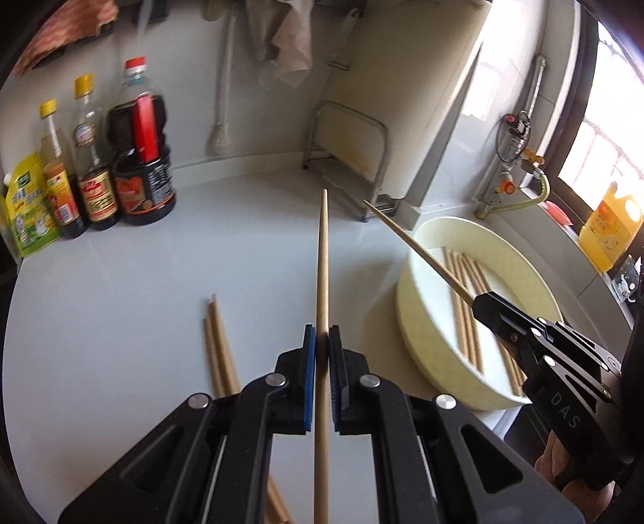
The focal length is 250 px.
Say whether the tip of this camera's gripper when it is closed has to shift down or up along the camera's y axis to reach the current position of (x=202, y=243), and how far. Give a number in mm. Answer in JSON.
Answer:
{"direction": "up", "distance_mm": 72}

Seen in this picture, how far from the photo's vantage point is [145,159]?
25.1 cm

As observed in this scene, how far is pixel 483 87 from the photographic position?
10.09 inches

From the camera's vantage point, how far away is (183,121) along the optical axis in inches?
12.77

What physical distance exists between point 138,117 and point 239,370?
332 millimetres

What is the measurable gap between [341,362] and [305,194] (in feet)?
1.318

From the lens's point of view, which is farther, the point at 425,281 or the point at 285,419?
the point at 425,281

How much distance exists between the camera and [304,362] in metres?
0.090

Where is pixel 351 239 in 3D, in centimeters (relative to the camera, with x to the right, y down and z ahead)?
(4.8, -4.7, 38.0)

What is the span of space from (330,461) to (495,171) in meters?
0.662

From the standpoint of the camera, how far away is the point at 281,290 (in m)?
0.289

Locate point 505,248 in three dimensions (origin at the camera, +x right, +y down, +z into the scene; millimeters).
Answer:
(316, -37, 336)

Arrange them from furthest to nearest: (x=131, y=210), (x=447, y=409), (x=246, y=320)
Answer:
1. (x=131, y=210)
2. (x=246, y=320)
3. (x=447, y=409)

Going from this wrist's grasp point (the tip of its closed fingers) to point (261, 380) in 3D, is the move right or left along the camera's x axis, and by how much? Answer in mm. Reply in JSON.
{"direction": "left", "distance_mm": 21}

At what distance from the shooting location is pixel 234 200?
0.397 meters

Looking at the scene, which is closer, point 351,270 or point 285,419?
point 285,419

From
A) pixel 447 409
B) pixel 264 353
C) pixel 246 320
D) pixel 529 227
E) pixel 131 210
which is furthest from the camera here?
pixel 529 227

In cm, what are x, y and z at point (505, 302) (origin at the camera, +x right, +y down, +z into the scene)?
(11.7, 2.1, 12.4)

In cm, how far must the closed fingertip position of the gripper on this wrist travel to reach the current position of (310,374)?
4.5

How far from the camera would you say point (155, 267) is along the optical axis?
271 mm

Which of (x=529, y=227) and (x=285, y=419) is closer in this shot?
(x=285, y=419)

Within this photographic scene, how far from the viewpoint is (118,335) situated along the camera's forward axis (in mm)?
199

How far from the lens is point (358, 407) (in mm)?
71

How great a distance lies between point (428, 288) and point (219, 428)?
0.296 metres

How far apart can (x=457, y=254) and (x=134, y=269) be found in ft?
1.600

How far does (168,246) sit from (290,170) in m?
0.314

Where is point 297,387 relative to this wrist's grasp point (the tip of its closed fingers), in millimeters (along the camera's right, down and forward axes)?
(-8, 6, -52)
